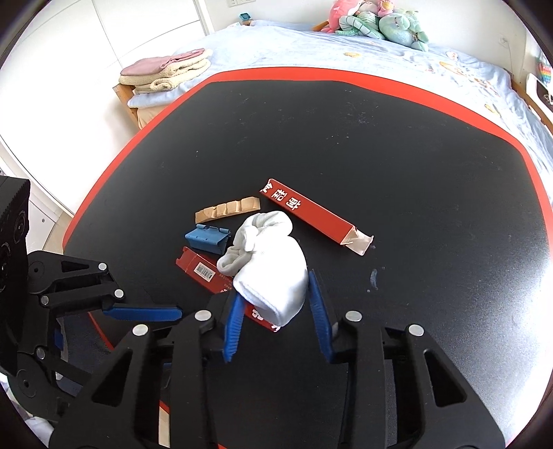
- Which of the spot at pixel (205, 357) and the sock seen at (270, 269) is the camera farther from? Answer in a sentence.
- The sock seen at (270, 269) is farther.
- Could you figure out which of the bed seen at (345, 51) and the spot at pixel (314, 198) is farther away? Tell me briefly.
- The bed seen at (345, 51), by depth.
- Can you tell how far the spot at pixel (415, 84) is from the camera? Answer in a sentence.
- I'd say 15.1 inches.
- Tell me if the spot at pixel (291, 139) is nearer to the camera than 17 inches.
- yes
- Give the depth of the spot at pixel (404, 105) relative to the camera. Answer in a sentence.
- It's roughly 9.0 inches from the lens.
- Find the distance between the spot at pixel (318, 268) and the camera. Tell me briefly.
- Somewhere near 5.6 inches.
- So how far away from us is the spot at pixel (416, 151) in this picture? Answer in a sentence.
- It's 7.1 inches away.
